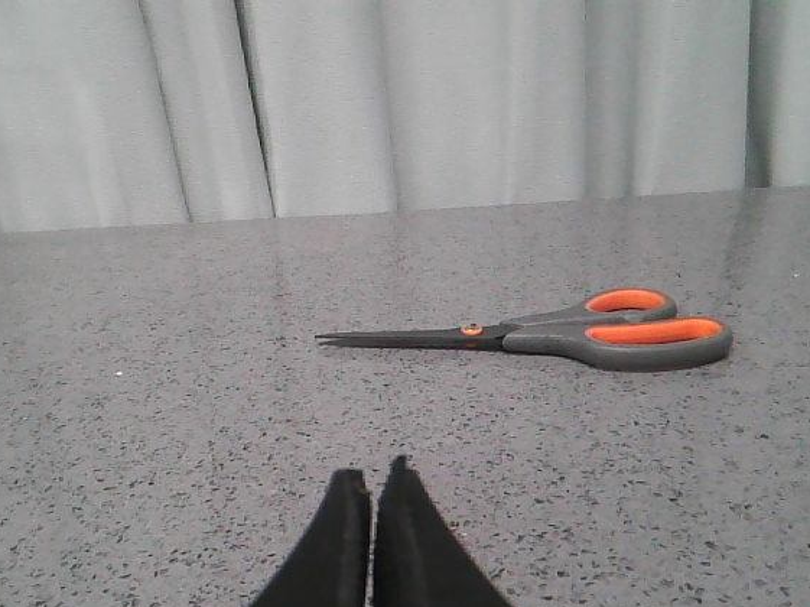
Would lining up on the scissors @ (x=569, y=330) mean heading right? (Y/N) Y.
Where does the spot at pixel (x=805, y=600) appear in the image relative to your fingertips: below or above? Below.
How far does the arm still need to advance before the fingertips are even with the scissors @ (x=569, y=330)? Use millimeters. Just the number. 228
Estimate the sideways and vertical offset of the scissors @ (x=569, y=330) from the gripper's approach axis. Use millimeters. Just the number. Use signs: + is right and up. (99, -57)
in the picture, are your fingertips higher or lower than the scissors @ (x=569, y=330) Lower.
